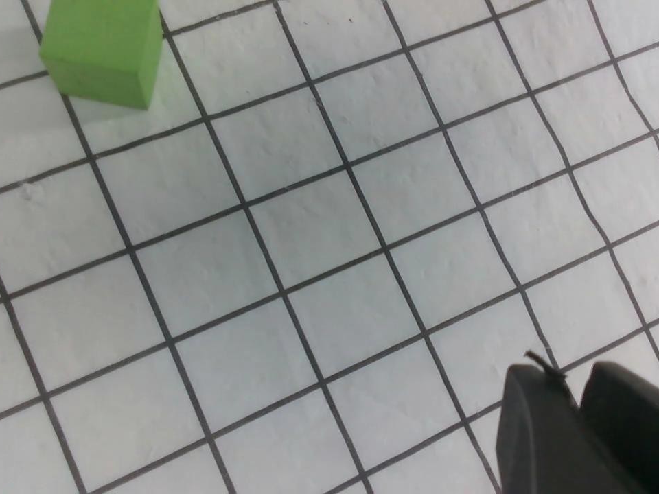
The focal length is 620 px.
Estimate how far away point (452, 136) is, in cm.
26.9
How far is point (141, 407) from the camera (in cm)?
22.9
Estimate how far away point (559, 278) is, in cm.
26.7
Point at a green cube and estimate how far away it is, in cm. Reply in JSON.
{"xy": [103, 33], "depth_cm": 21.6}
